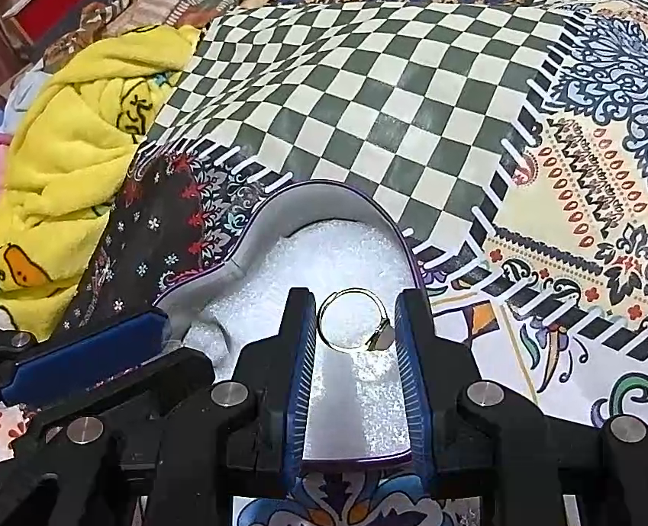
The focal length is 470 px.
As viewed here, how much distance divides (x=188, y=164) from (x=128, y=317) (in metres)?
0.109

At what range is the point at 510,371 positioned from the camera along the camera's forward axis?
0.153m

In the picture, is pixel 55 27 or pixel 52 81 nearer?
pixel 52 81

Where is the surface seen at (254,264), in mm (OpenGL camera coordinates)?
(-26, -1, -174)

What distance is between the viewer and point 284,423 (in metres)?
0.079

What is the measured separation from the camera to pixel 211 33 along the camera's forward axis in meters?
0.312

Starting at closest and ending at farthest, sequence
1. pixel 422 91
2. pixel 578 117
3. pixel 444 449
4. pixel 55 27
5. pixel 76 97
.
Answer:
pixel 444 449
pixel 578 117
pixel 422 91
pixel 76 97
pixel 55 27

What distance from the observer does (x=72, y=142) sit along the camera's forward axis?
1.264 feet

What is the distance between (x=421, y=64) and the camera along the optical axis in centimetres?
19.7

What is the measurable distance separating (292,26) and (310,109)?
0.098 metres

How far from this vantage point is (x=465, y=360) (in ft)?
0.303

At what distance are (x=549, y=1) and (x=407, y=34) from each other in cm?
17.8

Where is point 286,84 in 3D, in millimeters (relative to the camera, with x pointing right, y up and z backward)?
(-19, 88, -221)

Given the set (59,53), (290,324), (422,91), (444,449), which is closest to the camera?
(444,449)

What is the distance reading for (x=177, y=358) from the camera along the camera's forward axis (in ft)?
0.406

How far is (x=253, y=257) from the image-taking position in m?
0.174

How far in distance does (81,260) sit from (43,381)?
0.279 metres

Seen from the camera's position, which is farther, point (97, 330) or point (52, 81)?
point (52, 81)

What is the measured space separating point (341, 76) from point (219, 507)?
195 mm

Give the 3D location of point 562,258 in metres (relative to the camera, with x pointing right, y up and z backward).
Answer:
(0.086, -0.001, -0.155)

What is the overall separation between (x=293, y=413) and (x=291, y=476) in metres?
0.012

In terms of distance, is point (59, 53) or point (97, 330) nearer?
point (97, 330)

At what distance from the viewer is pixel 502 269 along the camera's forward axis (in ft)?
0.552
